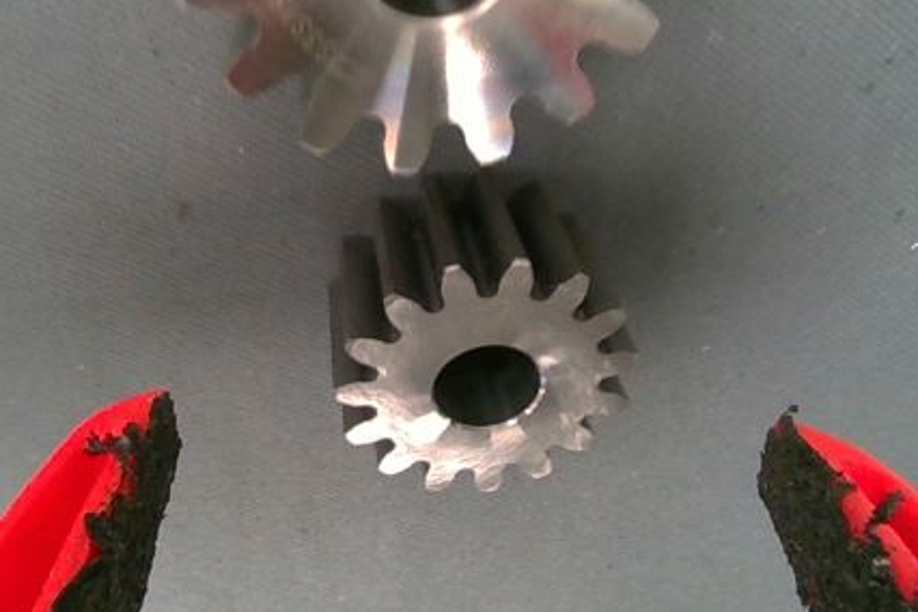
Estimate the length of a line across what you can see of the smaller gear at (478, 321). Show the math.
Actual size ≈ 4.9 cm
Endpoints: (464, 177), (495, 488)
Size in the image = √((495 - 464)² + (488 - 177)²) = 313 px
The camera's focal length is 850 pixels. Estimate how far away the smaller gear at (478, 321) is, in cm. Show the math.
Depth = focal length × actual size / size in the image = 850 × 4.9 / 313 = 13.3 cm
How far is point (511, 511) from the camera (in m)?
0.175
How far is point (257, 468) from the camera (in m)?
0.160
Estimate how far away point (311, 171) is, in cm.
12.7
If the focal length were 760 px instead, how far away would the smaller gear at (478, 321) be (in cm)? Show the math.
Depth = focal length × actual size / size in the image = 760 × 4.9 / 313 = 11.9 cm
